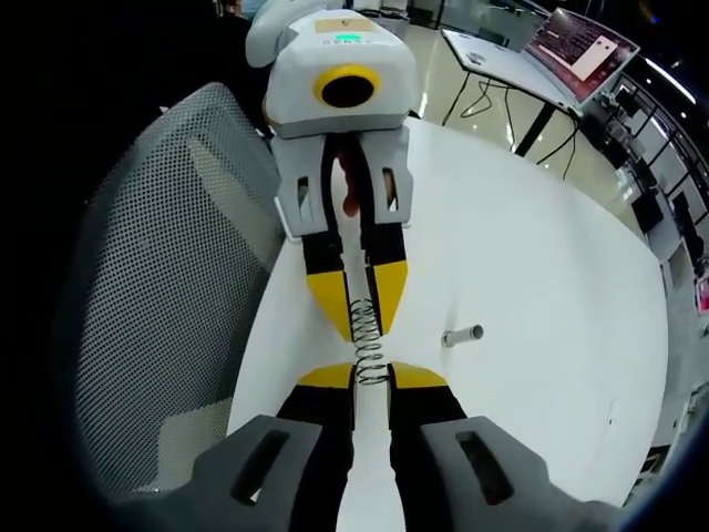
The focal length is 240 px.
Given 70 cm, is the spot at (481,184) nearer the camera than that? yep
Given 10 cm, is the spot at (198,391) nearer the camera than that? nope
Given 10 cm, is the spot at (235,114) nearer the camera than that? nope
Given 81 cm, is the spot at (537,134) nearer the camera than that? yep
